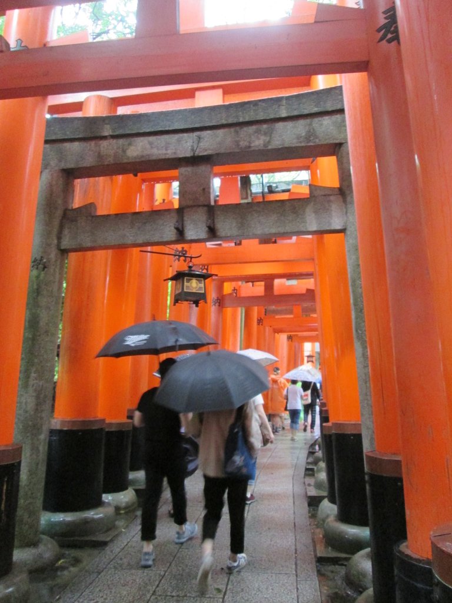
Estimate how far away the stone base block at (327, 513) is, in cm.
482.8
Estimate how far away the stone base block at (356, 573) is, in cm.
335.7
